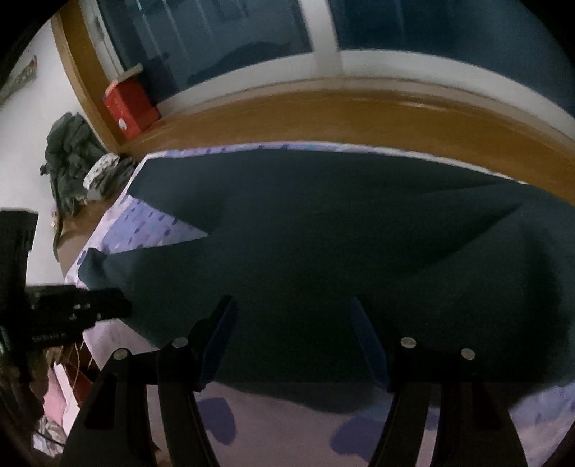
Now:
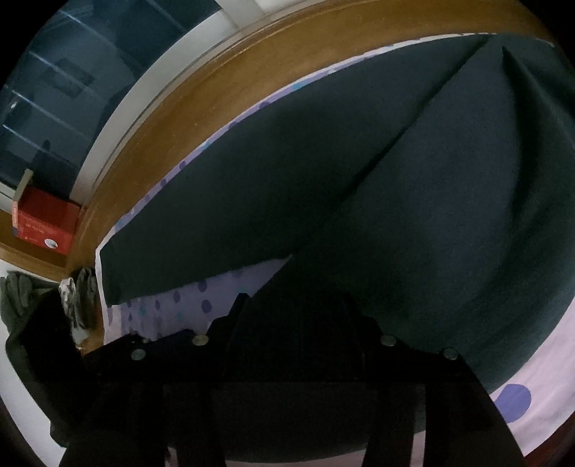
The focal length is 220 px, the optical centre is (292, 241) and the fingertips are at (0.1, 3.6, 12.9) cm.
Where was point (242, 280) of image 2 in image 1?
[188, 232]
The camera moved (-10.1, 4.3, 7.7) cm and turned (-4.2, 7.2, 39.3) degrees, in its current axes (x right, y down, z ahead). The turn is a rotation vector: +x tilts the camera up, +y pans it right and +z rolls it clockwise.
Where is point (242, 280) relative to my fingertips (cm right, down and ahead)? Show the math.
Match in image 1: (188, 232)
Lens distortion: too large to triangulate
Depth ~ 16.9 cm
Right of the camera = (x - centre x) * depth / focal length = (242 - 292) * 16.9 / 220 = -3.8 cm
Down from the camera = (y - centre y) * depth / focal length = (280 - 241) * 16.9 / 220 = 3.0 cm
Offset = (right, down, depth) - fingertips = (-3.8, 3.0, 16.9) - (0.1, 3.6, 12.9) = (-3.9, -0.6, 4.0) cm
Is that point where the fingertips would close? no
